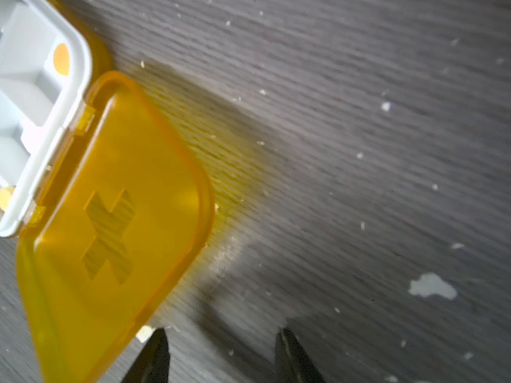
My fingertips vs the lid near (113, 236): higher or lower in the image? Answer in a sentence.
The fingertips are lower in the image.

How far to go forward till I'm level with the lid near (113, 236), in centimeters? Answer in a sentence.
The forward distance from the fingertips along the approach axis to the lid near (113, 236) is 2.1 cm.

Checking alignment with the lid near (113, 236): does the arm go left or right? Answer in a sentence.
The lid near (113, 236) is positioned to the gripper's left.

